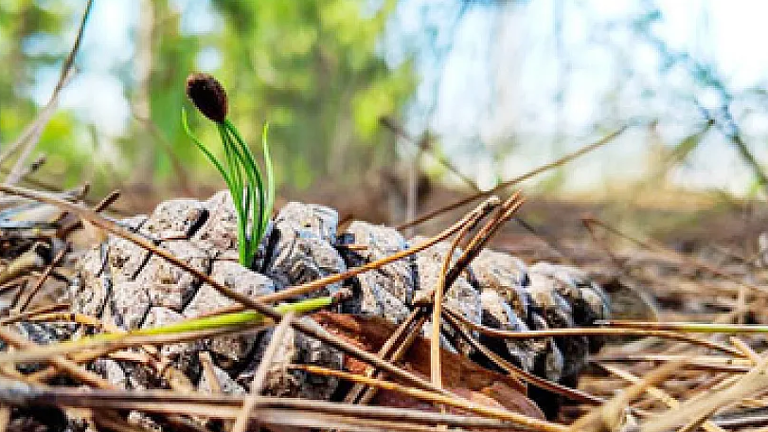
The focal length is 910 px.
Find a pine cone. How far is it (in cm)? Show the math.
Pixel: (309, 260)
Opposite edges: (73, 284), (607, 310)
Size in pixels = √((607 - 73)² + (310 - 284)²) = 535 px
Physical size ≈ 8.8 cm
Distance from the camera = focal length × physical size / size in pixels = 910 × 8.8 / 535 = 15.0 cm
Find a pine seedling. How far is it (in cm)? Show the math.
Pixel: (235, 164)
Opposite edges: (202, 73), (258, 250)
Size in pixels = √((258 - 202)² + (250 - 73)²) = 186 px
Physical size ≈ 2.9 cm
Distance from the camera = focal length × physical size / size in pixels = 910 × 2.9 / 186 = 14.2 cm
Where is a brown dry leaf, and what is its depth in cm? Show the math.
Pixel: (419, 365)
Opposite edges: (312, 316), (542, 417)
Size in pixels = √((542 - 312)² + (417 - 316)²) = 251 px
Physical size ≈ 3.9 cm
Distance from the camera = focal length × physical size / size in pixels = 910 × 3.9 / 251 = 14.1 cm
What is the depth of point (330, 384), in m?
0.136
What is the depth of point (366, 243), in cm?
15.3
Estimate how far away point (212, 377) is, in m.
0.130
